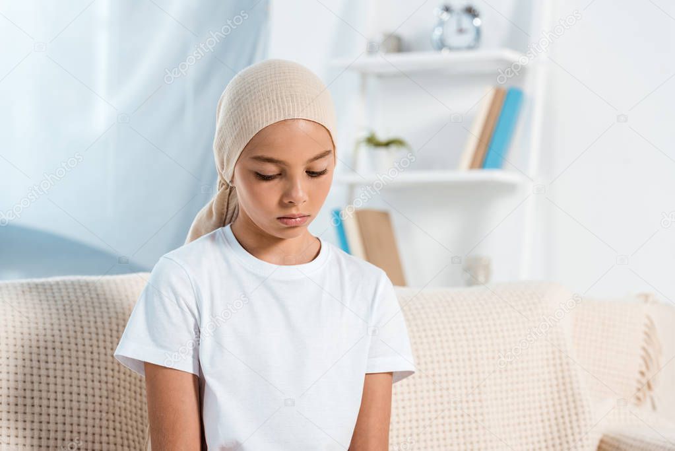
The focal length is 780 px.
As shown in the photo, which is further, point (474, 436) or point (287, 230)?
point (474, 436)

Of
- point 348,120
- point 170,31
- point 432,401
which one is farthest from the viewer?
point 348,120

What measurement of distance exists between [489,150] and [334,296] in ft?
4.27

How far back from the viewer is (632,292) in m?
2.16

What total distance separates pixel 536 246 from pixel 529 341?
1.00m

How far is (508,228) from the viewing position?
2344 mm

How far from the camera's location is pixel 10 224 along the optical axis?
1675 mm

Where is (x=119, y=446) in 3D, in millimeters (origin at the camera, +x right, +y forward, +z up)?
(-322, 1148, -326)

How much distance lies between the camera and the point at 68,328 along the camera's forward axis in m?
1.15

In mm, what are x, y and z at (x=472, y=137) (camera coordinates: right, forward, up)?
(393, 2262, 257)

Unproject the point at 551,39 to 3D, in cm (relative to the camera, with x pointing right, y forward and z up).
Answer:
(63, 229, 55)

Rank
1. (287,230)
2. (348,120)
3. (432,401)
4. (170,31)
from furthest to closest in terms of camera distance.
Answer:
(348,120), (170,31), (432,401), (287,230)

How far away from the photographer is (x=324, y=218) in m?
2.58

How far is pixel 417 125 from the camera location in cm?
249

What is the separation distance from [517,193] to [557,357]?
102 centimetres

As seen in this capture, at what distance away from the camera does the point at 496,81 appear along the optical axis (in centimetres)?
238

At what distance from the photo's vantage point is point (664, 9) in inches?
83.8

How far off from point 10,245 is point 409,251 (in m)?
1.25

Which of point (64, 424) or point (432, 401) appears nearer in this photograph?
point (64, 424)

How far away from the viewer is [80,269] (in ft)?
6.15

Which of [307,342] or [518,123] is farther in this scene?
[518,123]

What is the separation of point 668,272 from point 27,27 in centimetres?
172

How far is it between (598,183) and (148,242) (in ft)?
4.16
